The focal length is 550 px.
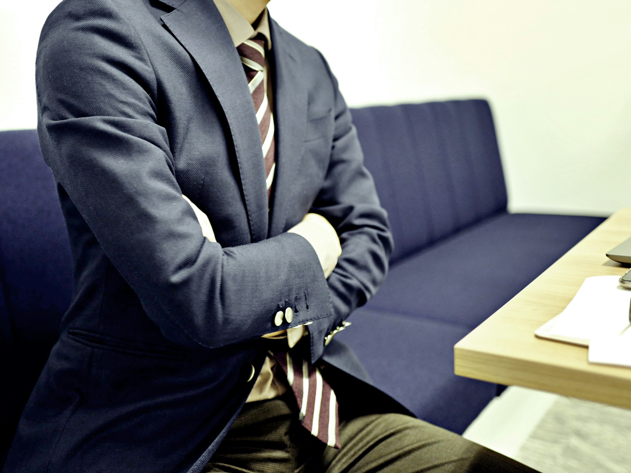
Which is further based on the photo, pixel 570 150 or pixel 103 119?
pixel 570 150

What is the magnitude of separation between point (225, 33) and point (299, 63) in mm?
197

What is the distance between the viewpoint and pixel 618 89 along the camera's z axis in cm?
249

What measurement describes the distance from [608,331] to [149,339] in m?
0.55

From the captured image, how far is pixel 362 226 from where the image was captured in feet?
3.26

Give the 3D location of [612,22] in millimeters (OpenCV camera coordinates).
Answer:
(1319, -952, 2436)

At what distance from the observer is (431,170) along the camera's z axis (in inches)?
85.7

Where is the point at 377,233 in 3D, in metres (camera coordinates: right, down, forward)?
(0.11, -0.01, 0.99)

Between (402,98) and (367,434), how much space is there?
1.99 m

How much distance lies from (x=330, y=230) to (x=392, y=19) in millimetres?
1896

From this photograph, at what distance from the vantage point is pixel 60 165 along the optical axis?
0.67 meters

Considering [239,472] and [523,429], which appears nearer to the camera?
[239,472]

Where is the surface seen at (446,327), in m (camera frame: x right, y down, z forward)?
(0.33, 0.23, 1.40)

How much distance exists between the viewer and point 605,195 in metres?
2.64

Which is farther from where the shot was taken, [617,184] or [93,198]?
[617,184]

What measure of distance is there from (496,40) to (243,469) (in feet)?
8.25

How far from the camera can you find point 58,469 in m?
0.70

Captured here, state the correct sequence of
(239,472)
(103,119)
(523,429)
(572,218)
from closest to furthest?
(103,119)
(239,472)
(523,429)
(572,218)

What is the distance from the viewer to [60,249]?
1.03 m

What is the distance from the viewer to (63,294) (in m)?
1.03

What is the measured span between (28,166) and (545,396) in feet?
5.60

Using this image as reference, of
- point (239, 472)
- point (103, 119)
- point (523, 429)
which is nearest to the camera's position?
point (103, 119)

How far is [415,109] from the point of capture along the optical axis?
2.19 m
